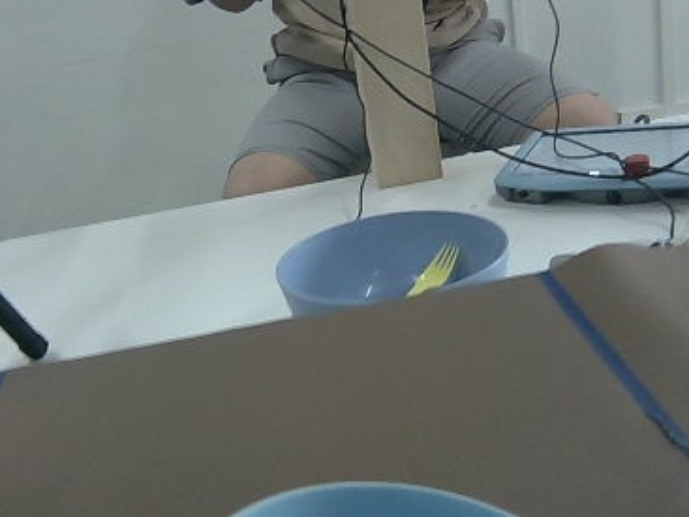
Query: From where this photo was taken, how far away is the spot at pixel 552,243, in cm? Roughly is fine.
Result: 94 cm.
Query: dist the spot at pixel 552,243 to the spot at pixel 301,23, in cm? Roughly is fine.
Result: 83 cm.
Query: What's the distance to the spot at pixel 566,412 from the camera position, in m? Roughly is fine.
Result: 0.47 m.
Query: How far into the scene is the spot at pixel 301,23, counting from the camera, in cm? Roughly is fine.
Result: 159 cm.
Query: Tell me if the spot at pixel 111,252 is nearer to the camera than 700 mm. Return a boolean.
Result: False
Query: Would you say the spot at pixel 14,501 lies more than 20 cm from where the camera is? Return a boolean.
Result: True
